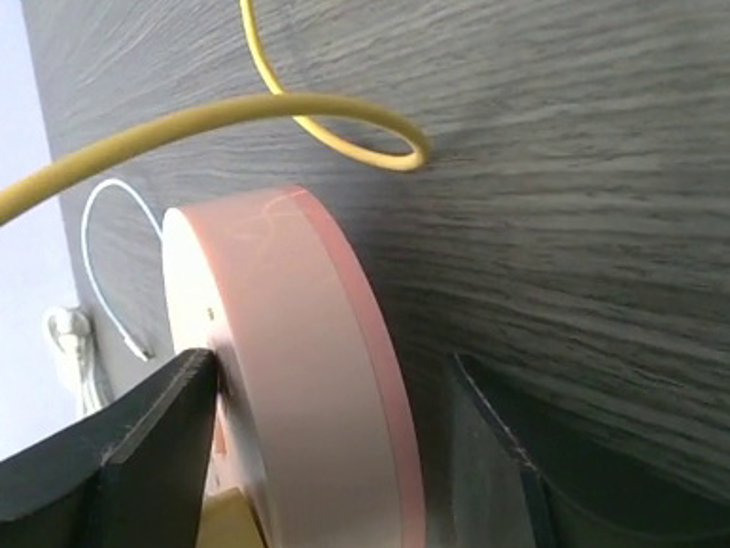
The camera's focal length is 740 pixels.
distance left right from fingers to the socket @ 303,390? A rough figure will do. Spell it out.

three millimetres to the left

